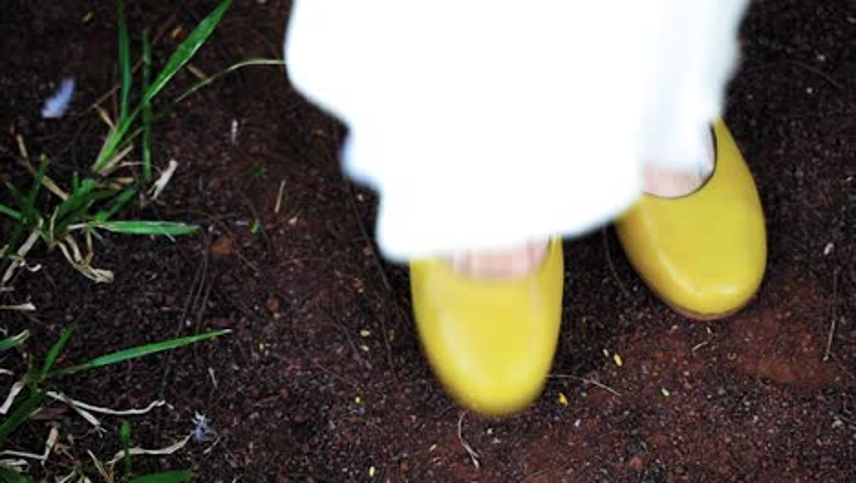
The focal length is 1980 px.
length of the small stick at (833, 317) (cm): 5.7
width (the green grass blade at (139, 352)) (cm): 0.5
width of the yellow shoe at (701, 238) in scene (cm): 8.9
the green grass blade at (139, 352) maximum length (cm): 10.7
